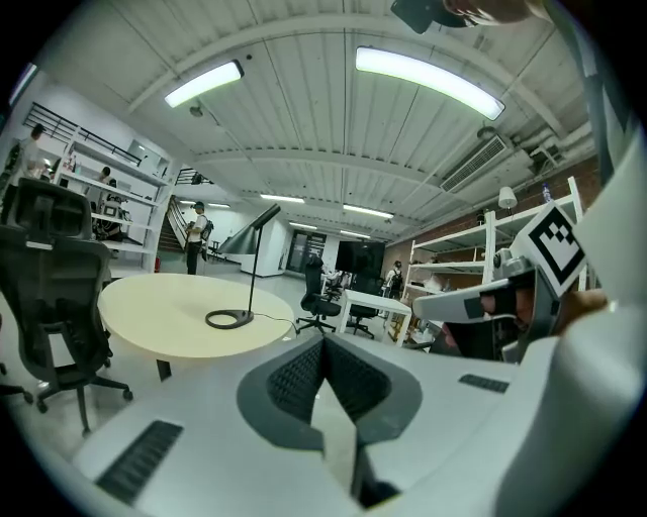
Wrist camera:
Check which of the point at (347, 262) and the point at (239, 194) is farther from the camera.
The point at (239, 194).

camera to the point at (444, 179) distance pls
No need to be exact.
2.2 metres.

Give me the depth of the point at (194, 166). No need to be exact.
2.8 metres.

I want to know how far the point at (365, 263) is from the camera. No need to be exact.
3.1 metres.

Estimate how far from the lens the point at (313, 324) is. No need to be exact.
2.3 metres.

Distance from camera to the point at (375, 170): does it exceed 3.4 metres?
No.

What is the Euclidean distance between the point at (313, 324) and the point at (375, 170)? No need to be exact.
2.7 metres.

